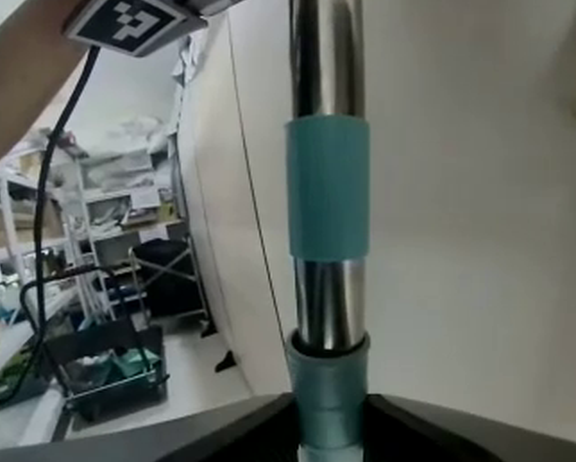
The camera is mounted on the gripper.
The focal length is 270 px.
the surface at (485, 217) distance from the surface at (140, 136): 3.23 m
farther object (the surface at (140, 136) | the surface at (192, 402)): the surface at (140, 136)
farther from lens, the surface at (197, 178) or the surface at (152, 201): the surface at (152, 201)
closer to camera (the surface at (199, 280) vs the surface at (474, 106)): the surface at (474, 106)
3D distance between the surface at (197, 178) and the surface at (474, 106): 1.32 m
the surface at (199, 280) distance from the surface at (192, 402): 1.00 m
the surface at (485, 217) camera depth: 0.14 m
